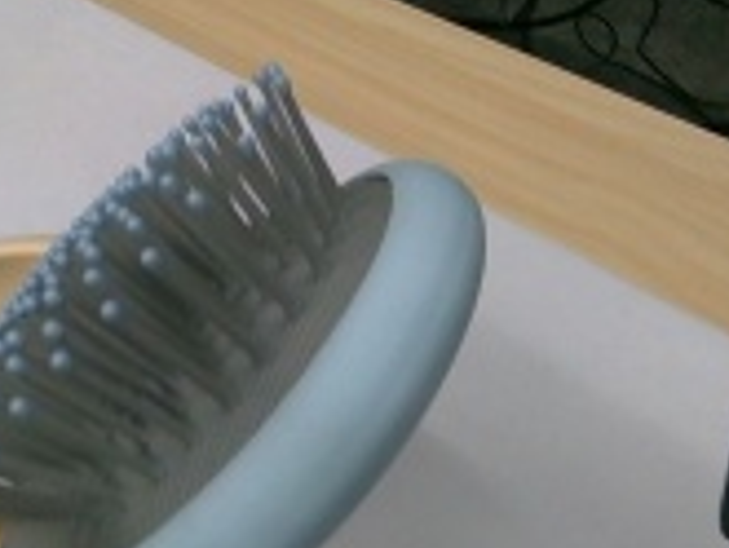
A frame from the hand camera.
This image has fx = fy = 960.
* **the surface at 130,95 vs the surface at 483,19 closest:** surface at 130,95
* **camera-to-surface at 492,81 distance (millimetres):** 424
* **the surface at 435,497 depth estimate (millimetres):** 288
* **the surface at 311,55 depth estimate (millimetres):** 435
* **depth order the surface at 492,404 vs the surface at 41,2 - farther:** surface at 41,2
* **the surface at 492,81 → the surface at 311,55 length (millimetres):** 79
